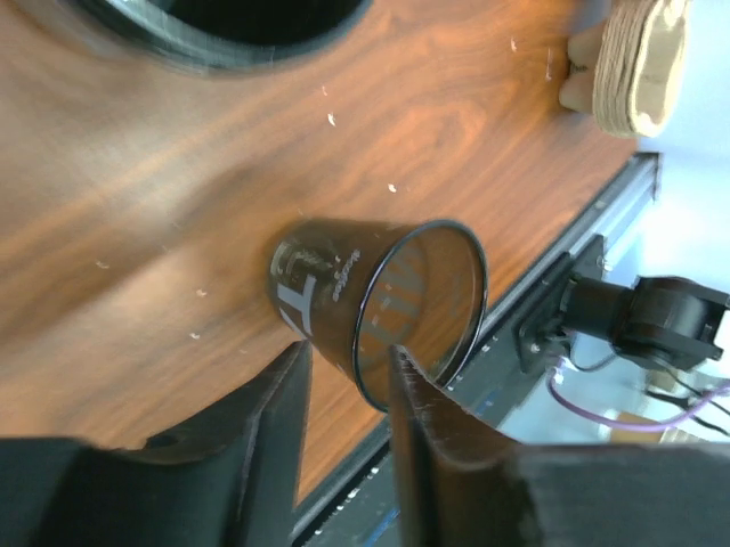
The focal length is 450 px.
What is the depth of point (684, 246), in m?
0.68
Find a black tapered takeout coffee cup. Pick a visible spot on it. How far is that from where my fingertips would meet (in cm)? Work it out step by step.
Where the fingertips would meet: pixel (347, 350), depth ≈ 14.8 cm
Black tapered takeout coffee cup: pixel (361, 287), depth ≈ 16.8 cm
Forward = object depth - fingertip depth = 16.8 - 14.8 = 2.0 cm
Right of the fingertips ≈ 0.4 cm
Down from the fingertips ≈ -2.0 cm
Straight-line distance = √(forward² + right² + down²) = √(2.0² + 0.4² + (-2.0)²) = 2.9 cm
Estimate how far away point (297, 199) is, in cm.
24.5
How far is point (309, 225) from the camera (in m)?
0.24
